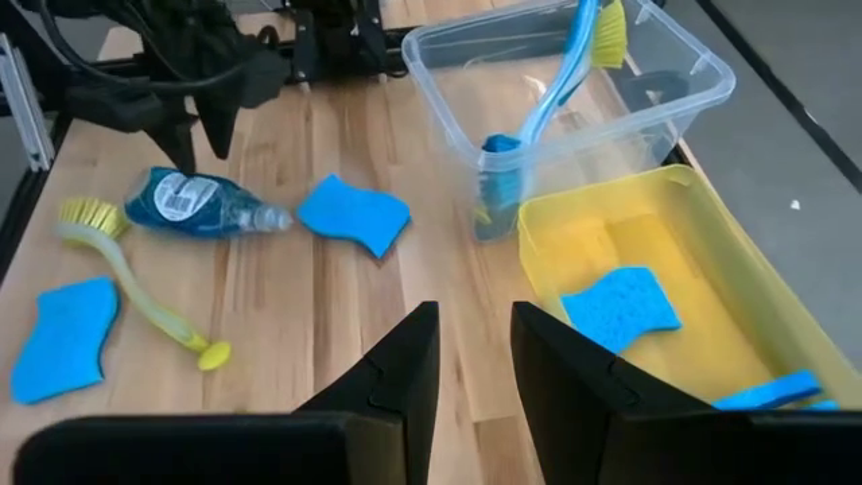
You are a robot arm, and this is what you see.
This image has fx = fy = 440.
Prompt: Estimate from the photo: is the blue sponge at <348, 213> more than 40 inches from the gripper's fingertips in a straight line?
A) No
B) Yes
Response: A

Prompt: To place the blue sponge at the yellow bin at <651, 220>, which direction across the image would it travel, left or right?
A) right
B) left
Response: A

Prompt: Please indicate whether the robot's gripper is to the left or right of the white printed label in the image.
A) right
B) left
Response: A

